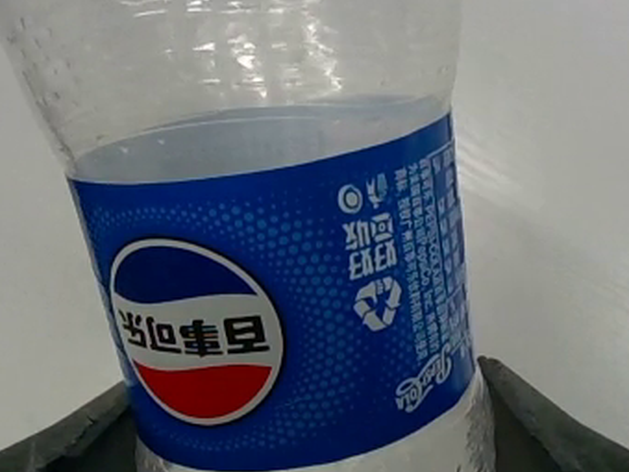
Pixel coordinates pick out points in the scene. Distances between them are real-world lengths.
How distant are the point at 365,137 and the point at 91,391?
27.1 centimetres

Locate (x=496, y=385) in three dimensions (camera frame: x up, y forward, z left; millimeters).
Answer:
(-26, 124, -32)

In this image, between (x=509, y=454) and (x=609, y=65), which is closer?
(x=509, y=454)

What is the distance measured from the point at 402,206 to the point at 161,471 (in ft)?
0.179

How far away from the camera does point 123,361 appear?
10.7 cm

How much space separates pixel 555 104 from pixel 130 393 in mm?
221

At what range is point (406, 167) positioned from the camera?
9.1 centimetres

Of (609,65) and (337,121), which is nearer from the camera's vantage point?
(337,121)

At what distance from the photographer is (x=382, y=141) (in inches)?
3.49

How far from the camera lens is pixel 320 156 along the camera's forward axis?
87mm

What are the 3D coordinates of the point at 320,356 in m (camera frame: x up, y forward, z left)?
(-0.015, 0.093, -0.001)

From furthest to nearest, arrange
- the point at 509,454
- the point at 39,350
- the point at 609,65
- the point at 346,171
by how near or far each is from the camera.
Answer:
the point at 39,350 → the point at 609,65 → the point at 509,454 → the point at 346,171

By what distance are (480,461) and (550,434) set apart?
0.022m

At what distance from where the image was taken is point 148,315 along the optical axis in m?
0.096

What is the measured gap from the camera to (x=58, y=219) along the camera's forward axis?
0.338 metres

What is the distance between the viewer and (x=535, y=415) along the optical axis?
107mm

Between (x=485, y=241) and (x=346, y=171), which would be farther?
(x=485, y=241)

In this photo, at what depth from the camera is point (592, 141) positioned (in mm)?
275

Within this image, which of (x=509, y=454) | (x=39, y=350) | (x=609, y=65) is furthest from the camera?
(x=39, y=350)

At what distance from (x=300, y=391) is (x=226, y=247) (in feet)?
0.071

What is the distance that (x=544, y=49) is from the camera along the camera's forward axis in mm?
284

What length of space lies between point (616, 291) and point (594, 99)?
0.074 metres

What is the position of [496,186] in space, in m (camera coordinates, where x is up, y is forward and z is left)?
(0.019, 0.284, -0.071)
